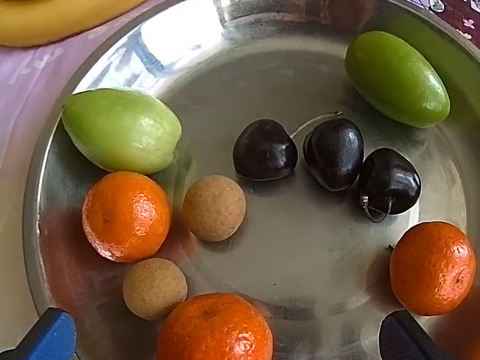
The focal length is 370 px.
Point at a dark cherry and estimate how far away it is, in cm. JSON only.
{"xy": [265, 152], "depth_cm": 15.7}
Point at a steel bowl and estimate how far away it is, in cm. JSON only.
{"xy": [235, 52], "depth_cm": 19.7}
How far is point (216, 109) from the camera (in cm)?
18.7
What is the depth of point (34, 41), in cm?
22.3
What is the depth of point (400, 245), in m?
0.134
